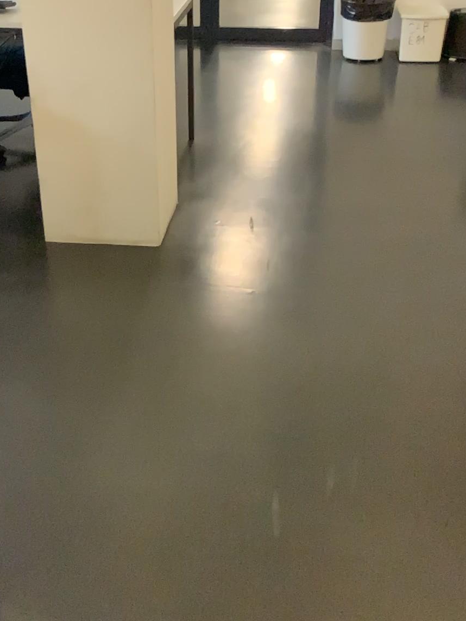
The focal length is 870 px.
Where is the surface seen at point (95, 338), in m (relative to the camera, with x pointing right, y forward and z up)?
(-0.44, 2.78, -0.09)

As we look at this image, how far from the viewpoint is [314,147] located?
4489mm

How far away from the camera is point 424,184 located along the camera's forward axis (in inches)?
158

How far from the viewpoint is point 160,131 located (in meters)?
3.31

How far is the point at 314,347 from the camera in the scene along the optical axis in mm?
2749

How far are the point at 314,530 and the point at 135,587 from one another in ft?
1.43

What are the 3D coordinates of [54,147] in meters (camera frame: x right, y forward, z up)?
(-0.67, 3.22, 0.61)

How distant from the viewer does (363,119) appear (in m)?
4.96

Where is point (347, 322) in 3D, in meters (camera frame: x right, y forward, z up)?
(0.38, 2.88, -0.04)

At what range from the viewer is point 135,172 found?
330 centimetres

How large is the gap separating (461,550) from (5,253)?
2.09 m

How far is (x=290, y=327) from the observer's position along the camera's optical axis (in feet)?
9.38

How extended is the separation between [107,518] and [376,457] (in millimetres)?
708

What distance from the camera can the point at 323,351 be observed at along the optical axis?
2.73 metres

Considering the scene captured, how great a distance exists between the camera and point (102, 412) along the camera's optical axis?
7.99ft
